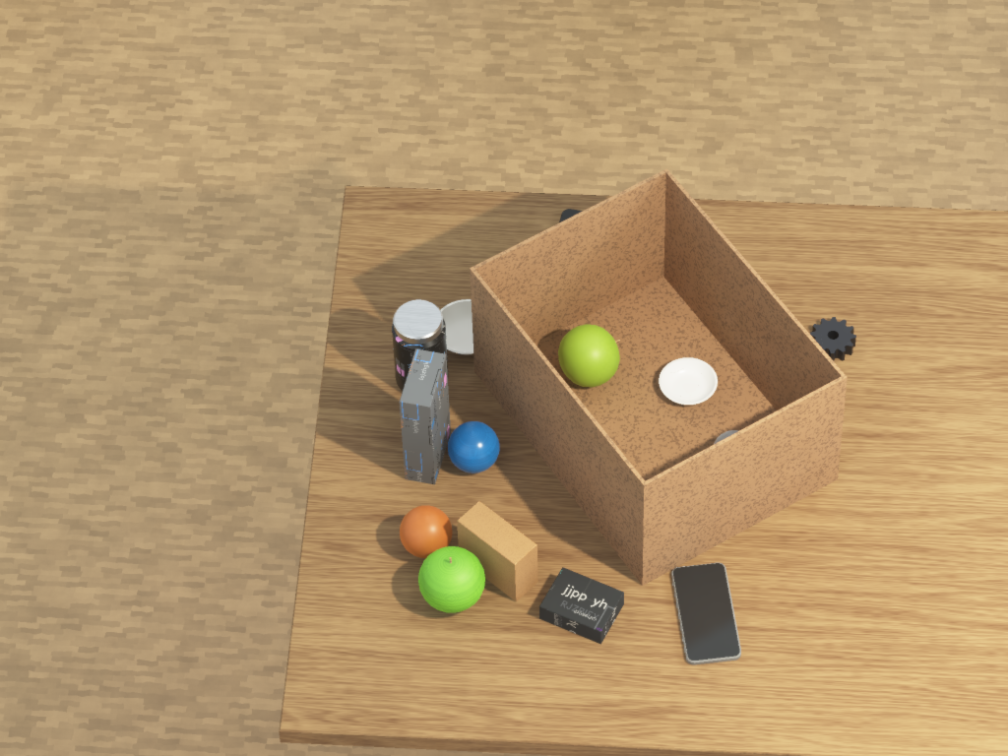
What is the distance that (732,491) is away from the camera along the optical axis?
4483 mm

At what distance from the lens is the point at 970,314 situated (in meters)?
4.77

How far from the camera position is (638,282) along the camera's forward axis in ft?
15.71

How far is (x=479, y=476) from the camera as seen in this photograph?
4.63m

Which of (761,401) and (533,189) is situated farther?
(533,189)

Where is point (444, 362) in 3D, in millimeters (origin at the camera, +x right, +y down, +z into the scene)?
(-75, -19, 4534)

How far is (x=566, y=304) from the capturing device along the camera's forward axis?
473.0cm

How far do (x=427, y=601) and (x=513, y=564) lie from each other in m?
0.12

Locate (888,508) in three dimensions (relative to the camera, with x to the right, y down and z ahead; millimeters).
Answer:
(490, 166, 4587)

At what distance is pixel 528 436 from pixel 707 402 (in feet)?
0.79

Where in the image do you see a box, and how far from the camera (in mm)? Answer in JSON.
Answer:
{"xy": [582, 605], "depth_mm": 4474}

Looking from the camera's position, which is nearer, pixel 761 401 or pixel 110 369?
pixel 761 401

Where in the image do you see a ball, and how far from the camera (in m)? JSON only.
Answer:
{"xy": [473, 447], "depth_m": 4.584}

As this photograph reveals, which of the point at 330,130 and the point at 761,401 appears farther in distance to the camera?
the point at 330,130

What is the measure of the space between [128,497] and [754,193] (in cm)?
116.4

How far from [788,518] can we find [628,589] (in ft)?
0.76

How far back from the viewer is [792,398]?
15.126ft

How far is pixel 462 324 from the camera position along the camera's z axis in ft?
15.66

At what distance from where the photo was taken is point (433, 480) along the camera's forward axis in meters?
4.62
